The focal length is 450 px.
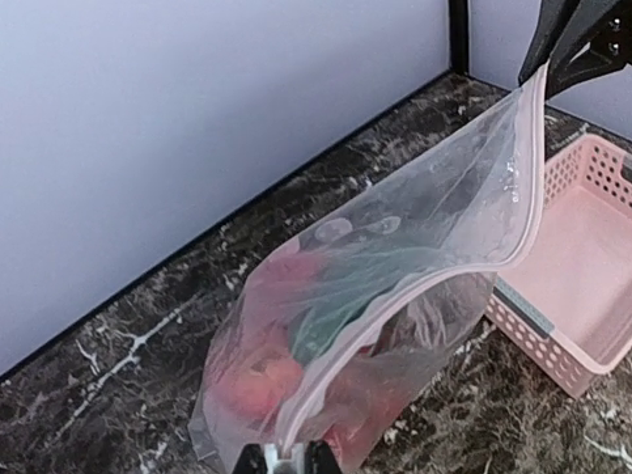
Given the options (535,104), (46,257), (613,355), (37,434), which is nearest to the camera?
(535,104)

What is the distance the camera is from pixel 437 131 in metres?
0.713

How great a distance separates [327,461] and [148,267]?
0.591 metres

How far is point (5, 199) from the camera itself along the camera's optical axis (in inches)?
17.11

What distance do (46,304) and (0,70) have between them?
1.038 ft

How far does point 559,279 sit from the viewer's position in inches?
18.71

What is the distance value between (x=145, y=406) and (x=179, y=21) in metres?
0.453

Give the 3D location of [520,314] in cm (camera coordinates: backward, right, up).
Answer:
(-37.3, 18.4, -7.0)

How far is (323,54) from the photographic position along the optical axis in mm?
652

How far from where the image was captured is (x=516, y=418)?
1.253 ft

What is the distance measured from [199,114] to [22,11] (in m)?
0.267

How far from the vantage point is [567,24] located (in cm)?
19.5

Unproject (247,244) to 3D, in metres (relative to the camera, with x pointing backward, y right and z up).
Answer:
(-0.605, -0.092, -0.010)

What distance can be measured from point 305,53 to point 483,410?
529 millimetres

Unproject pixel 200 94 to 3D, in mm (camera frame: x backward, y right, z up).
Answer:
(-551, -148, 185)

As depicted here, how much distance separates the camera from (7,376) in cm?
50.7

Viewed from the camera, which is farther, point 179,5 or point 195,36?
point 195,36

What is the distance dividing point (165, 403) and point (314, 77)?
0.505 metres

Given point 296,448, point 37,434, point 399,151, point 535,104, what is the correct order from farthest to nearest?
point 399,151
point 37,434
point 535,104
point 296,448

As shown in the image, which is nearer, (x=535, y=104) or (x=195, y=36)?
(x=535, y=104)

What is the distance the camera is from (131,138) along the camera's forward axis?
0.515 meters

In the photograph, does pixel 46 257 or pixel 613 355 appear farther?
pixel 46 257

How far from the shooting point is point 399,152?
0.689 metres
